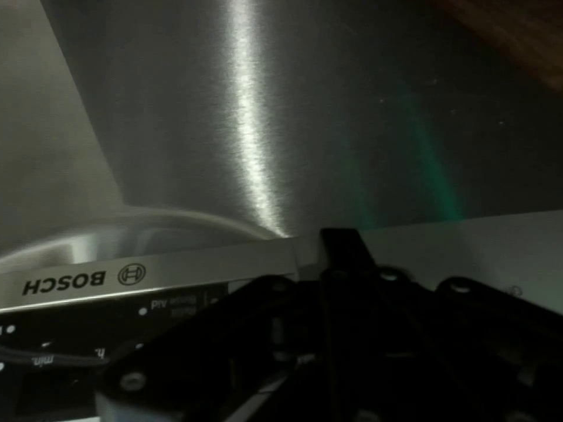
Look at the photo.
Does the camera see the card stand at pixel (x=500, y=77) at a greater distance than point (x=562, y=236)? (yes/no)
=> no card stand in view
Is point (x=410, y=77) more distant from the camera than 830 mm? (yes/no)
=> no
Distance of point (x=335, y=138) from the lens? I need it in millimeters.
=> approximately 278 mm
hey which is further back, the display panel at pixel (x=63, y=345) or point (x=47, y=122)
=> point (x=47, y=122)
